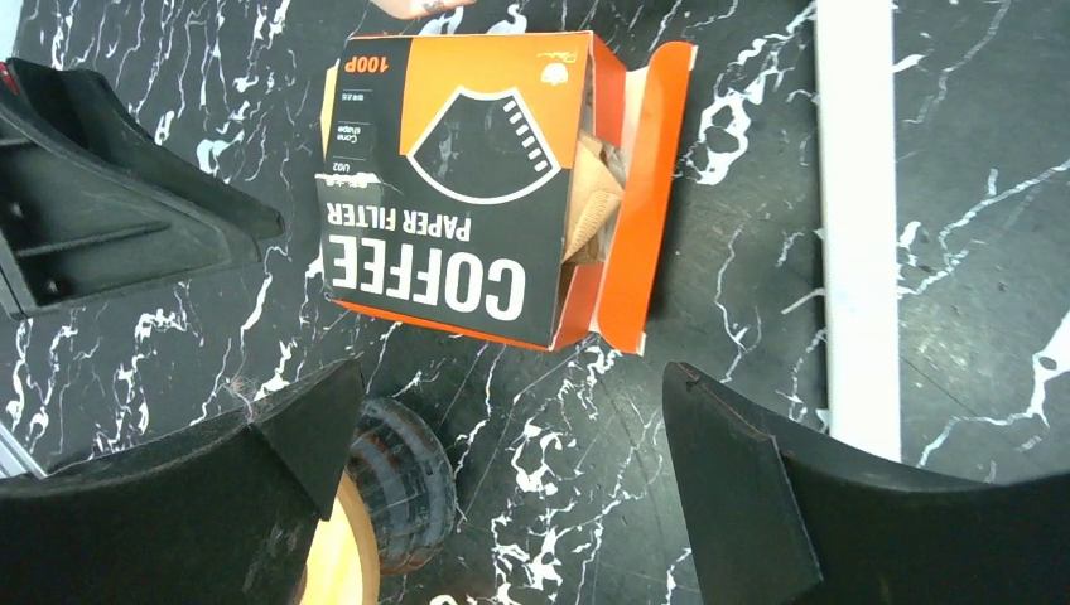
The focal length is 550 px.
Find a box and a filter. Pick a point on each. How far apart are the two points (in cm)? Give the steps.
Box: at (458, 112), depth ≈ 24.4 cm
Filter: at (481, 154), depth ≈ 24.1 cm
Offset in the image plane ≈ 2.2 cm
Depth offset = 24.4 - 24.1 = 0.3 cm
Total distance = sqrt(offset in the image plane^2 + depth offset^2) = sqrt(2.2^2 + 0.3^2) = 2.2 cm
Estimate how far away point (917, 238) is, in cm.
22.8
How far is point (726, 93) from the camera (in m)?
0.25
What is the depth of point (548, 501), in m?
0.31
